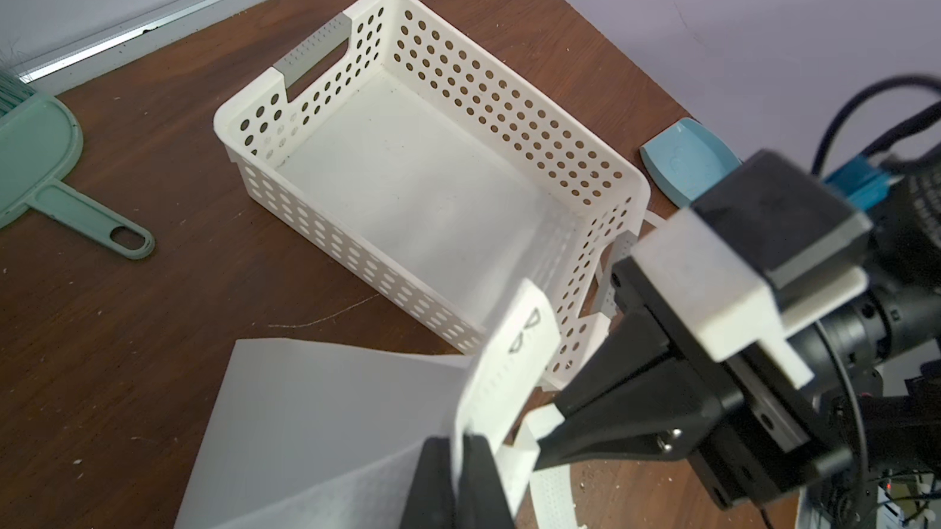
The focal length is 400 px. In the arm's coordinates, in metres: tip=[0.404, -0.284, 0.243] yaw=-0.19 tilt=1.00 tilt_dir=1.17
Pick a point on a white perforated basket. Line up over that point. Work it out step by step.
White perforated basket: pixel (426, 167)
Going straight down, the gripper lands at: (457, 446)
Error right in the picture: about 0.039 m, after correcting for the viewing angle (in raw pixels, the point is left of the landing spot)
Error up in the picture: about 0.226 m
Picture right, in the arm's axes = (cos(yaw), sin(yaw)) = (cos(-0.19), sin(-0.19)) = (0.982, -0.189)
Picture up, in the arm's axes = (-sin(yaw), cos(yaw)) = (0.189, 0.982)
Move = error right * picture right + error up * picture up = 0.039 * (0.982, -0.189) + 0.226 * (0.189, 0.982) = (0.081, 0.215) m
Goal = tip + move = (0.404, -0.284) + (0.081, 0.215) = (0.485, -0.069) m
Distance to move = sqrt(0.081^2 + 0.215^2) = 0.230 m
Lined up already (within 0.02 m)? 0.230 >= 0.02, so no
